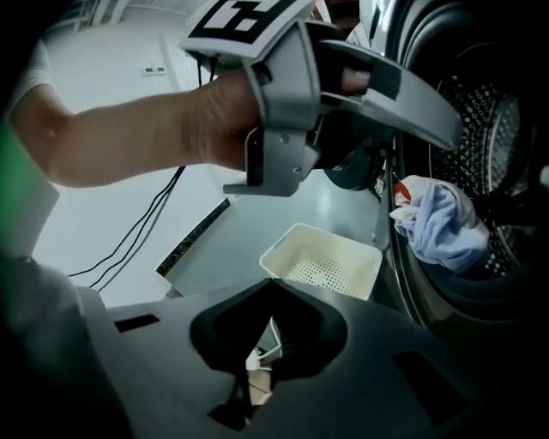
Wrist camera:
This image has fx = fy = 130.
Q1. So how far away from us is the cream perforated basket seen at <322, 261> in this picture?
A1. Around 21.1 in

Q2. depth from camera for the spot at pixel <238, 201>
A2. Around 53.9 in

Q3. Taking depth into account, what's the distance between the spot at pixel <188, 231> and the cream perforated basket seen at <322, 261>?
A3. Around 40.0 in

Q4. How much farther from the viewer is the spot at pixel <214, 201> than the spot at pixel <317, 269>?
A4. Around 27.3 in

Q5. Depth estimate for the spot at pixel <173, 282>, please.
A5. Around 27.2 in

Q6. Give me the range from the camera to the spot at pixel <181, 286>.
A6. Around 25.6 in

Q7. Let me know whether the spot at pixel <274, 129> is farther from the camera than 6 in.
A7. Nope

